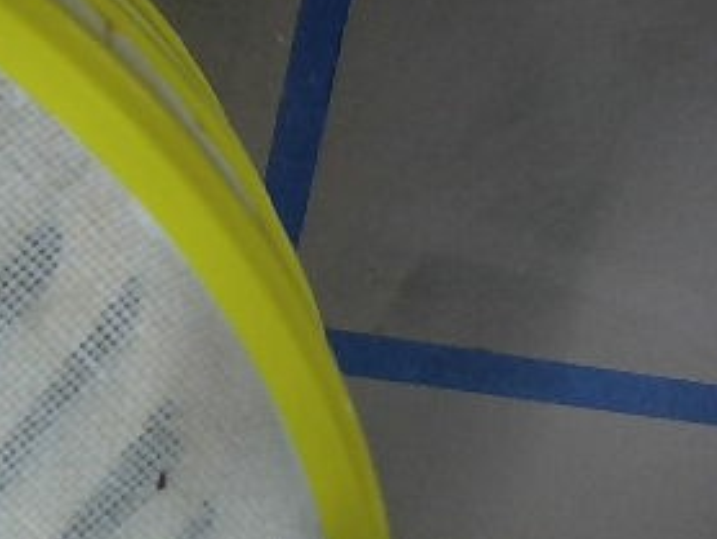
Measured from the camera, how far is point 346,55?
241mm

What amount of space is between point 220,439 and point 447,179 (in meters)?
0.109

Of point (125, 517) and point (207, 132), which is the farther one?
point (125, 517)

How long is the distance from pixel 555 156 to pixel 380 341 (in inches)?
2.17

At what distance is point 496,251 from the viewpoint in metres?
0.262

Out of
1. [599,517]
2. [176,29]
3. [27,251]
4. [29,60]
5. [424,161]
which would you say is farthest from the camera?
[599,517]

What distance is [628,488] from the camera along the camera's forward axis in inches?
11.40

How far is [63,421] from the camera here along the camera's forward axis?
0.162 m

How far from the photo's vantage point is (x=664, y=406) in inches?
11.17

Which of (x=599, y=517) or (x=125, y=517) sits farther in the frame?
(x=599, y=517)

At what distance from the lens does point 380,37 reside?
241mm

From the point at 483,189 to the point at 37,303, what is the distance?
0.409 ft

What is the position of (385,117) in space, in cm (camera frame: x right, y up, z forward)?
(0.6, 3.2, 24.7)

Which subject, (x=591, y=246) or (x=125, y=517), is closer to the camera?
(x=125, y=517)

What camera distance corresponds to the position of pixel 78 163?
146 millimetres

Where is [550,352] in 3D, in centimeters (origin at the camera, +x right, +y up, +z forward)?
(4.3, -1.8, 27.3)

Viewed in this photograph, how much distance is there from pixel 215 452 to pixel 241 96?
0.097 m

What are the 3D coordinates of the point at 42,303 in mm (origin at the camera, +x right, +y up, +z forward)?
(-41, -4, 155)

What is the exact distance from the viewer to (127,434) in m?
0.163

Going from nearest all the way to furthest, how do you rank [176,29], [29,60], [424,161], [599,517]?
1. [29,60]
2. [176,29]
3. [424,161]
4. [599,517]

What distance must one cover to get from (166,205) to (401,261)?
0.143 meters

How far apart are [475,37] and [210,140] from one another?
12.6 cm

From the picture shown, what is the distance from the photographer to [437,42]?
9.61 inches
